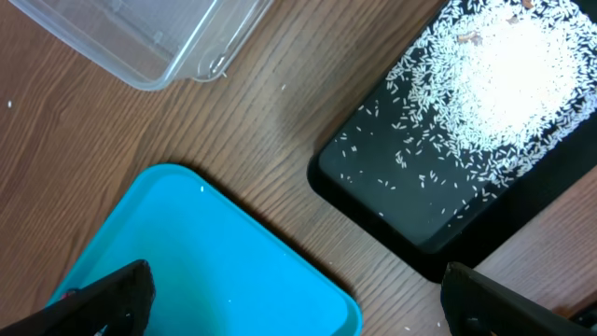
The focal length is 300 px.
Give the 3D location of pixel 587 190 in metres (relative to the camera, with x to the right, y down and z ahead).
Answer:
(0.288, 0.024, 0.296)

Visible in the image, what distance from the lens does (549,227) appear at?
30.9 centimetres

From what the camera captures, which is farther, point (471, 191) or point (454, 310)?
point (471, 191)

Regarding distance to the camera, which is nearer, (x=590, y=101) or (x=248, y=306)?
(x=590, y=101)

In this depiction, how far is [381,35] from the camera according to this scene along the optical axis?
0.275 m

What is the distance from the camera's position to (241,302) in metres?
0.363

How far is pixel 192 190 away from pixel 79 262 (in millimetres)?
173

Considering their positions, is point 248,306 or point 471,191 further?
point 248,306

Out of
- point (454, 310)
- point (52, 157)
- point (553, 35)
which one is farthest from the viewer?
point (52, 157)

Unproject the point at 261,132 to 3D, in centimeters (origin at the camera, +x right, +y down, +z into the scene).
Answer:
(-3.5, -3.5, 30.9)

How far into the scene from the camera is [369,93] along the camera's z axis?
0.941ft

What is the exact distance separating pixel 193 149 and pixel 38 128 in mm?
176

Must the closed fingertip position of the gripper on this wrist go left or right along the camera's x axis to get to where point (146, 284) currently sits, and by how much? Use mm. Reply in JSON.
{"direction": "left", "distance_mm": 46}

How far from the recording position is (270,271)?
0.347 m

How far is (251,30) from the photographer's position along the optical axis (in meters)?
0.280

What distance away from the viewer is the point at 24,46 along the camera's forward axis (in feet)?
1.004

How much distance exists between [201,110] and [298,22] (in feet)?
0.420

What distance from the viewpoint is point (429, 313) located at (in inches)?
13.71

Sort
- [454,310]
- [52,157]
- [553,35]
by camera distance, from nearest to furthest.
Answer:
[454,310] → [553,35] → [52,157]

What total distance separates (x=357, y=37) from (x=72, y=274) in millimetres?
422

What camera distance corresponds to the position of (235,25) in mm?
273

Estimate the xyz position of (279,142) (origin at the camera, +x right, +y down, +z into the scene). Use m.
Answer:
(-0.017, -0.025, 0.310)

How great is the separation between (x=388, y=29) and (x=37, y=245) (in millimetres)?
470

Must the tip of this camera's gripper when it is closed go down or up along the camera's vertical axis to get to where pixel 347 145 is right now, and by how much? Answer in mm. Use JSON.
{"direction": "up", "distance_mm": 56}

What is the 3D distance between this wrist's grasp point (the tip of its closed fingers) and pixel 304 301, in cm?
28.7

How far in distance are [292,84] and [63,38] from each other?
17.8 centimetres

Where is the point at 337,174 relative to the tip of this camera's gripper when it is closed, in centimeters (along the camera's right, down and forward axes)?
(4.3, -2.7, 21.7)
